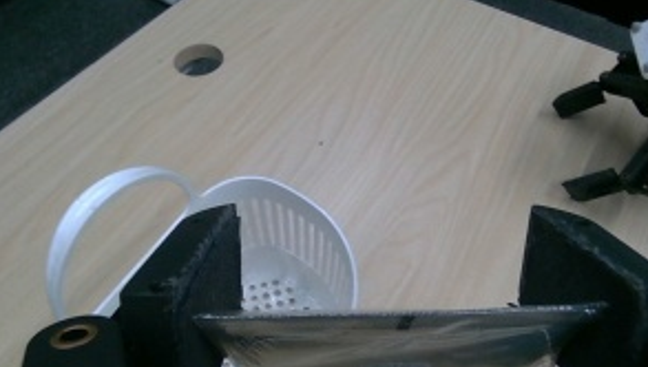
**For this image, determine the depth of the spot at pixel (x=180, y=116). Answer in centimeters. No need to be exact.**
Approximately 45cm.

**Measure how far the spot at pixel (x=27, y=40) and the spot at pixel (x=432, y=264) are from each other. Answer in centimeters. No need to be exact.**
I'd say 162cm.

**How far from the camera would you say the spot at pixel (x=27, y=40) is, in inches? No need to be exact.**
Somewhere near 60in.

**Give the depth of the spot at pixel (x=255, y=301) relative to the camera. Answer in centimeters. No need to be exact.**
Close to 34cm.

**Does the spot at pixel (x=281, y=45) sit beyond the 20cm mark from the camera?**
yes

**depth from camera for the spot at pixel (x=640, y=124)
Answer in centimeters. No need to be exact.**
Its depth is about 44cm.

